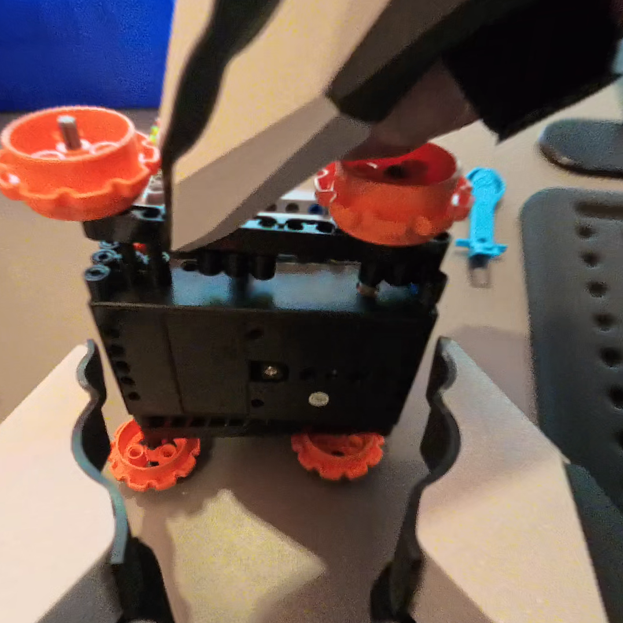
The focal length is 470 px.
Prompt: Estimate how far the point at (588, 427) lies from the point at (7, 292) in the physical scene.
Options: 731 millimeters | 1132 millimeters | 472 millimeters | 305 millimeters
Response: 305 millimeters

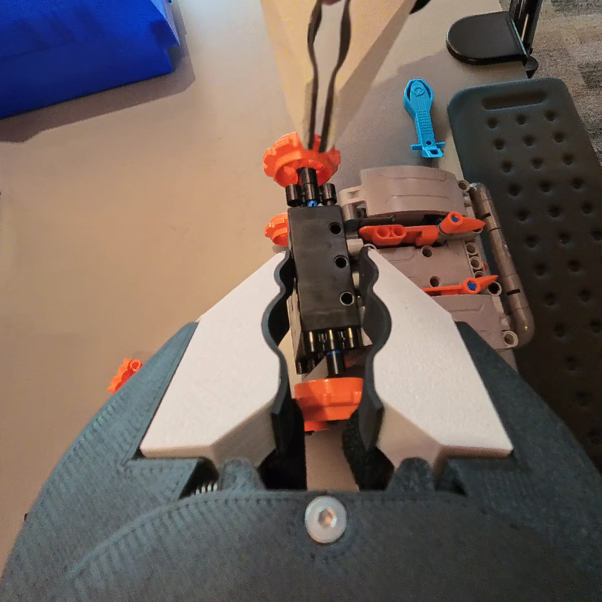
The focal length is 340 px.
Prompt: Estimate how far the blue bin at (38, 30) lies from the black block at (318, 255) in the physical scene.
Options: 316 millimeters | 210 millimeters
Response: 316 millimeters

